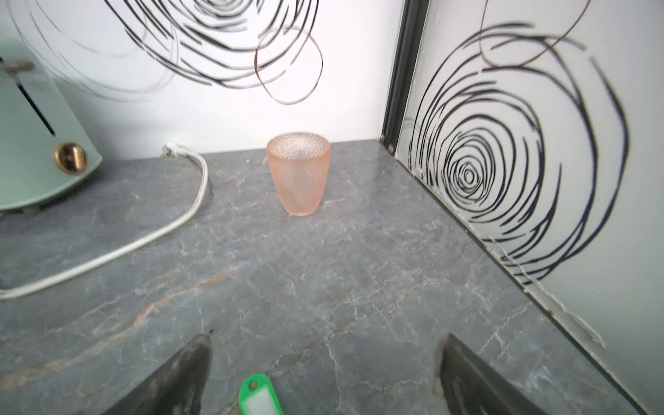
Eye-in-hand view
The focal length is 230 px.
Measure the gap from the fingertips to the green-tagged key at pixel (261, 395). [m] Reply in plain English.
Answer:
I'd put it at 0.10 meters.
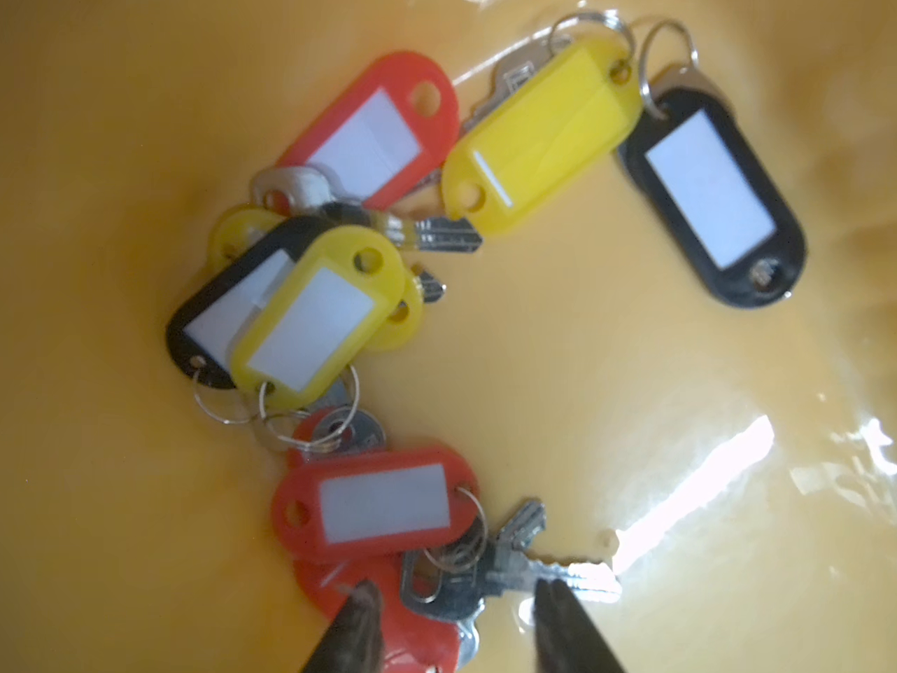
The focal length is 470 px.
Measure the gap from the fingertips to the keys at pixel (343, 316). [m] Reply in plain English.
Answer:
I'd put it at 0.06 meters.
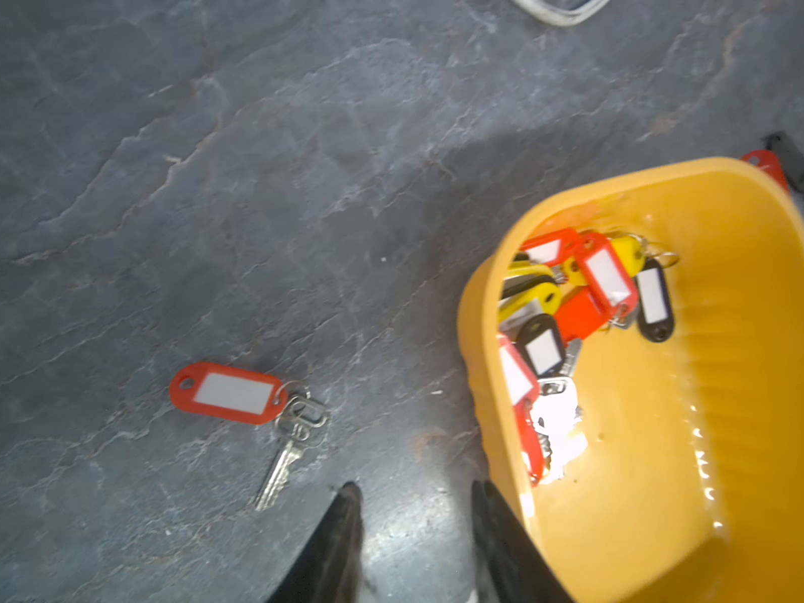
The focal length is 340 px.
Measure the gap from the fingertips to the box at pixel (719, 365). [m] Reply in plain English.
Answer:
I'd put it at 0.20 meters.
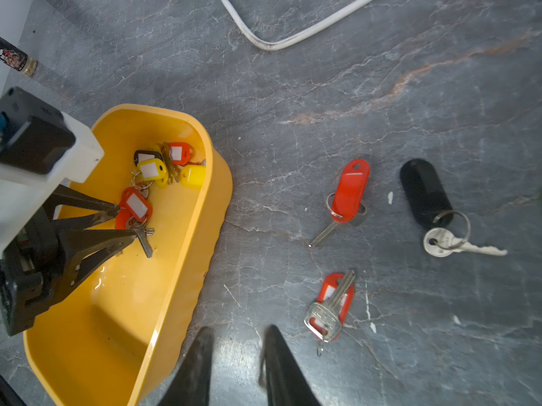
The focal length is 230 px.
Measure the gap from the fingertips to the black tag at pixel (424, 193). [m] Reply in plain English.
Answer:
I'd put it at 0.16 meters.
